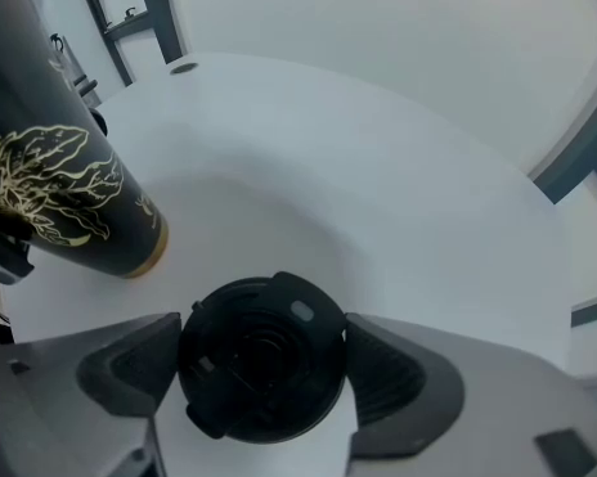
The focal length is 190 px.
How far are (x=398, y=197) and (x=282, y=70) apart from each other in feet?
1.098

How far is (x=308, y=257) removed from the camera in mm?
155

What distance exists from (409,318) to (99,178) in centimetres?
22.9

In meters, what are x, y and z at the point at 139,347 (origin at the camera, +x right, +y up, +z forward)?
(-0.060, -0.046, 0.056)

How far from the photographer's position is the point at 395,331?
0.083 meters

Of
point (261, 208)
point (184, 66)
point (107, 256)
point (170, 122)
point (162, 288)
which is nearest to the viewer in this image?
point (107, 256)

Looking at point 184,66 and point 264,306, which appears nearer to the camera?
point 264,306

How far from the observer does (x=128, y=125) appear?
20.6 cm

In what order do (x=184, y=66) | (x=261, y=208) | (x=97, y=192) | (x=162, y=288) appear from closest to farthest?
(x=97, y=192) → (x=162, y=288) → (x=261, y=208) → (x=184, y=66)

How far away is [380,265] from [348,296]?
39mm

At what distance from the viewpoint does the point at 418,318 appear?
0.475 feet

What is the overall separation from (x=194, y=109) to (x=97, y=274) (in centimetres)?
26.2

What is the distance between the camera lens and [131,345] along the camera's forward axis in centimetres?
5.2

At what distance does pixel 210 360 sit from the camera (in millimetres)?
86

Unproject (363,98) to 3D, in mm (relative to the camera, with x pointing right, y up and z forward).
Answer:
(120, 230, 283)

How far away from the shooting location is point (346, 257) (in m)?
0.159

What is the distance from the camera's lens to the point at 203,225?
0.507 ft

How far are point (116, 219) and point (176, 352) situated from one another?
0.293 ft

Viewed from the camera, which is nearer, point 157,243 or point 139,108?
point 157,243

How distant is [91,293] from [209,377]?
0.472 feet

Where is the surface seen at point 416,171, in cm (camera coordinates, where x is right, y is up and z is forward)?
(14.4, 7.6, 21.8)

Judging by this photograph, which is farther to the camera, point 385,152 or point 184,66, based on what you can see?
point 184,66

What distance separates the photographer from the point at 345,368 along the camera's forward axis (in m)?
0.103
